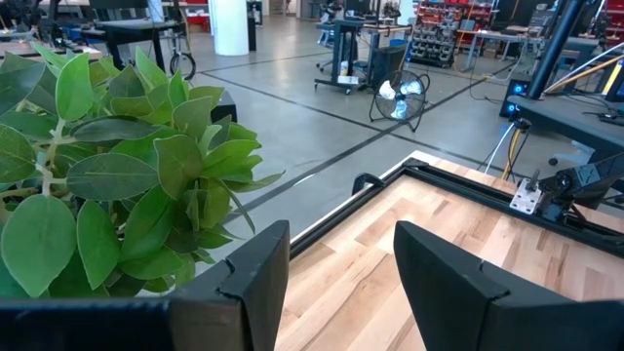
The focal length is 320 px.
[INFO] the leafy plant sideways correction: Left by 9.4 centimetres.
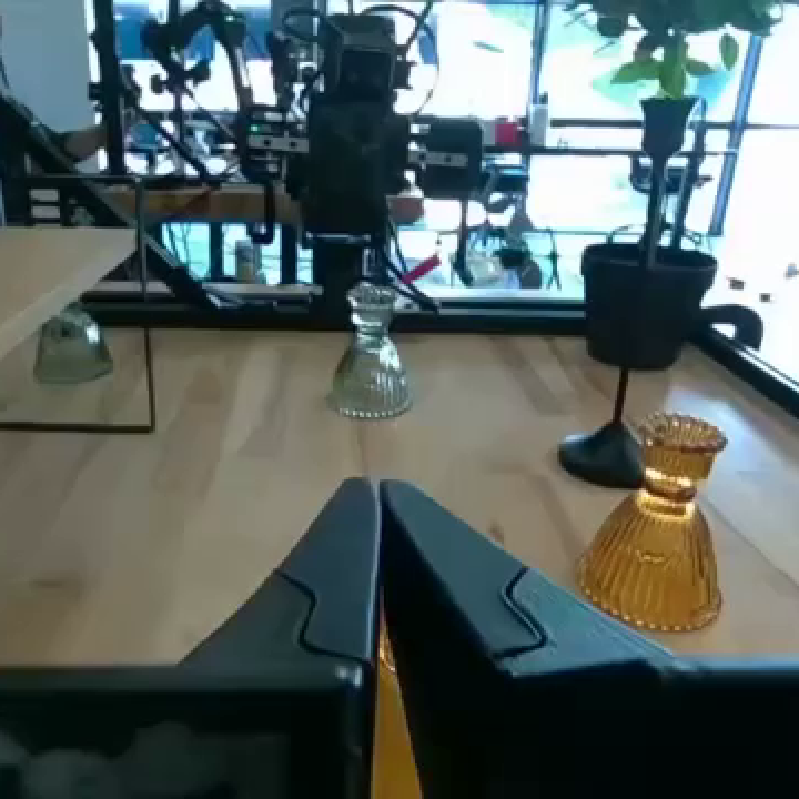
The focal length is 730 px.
[INFO] the amber ribbed holder at pixel (649, 558) sideways correction: Right by 14.5 centimetres.
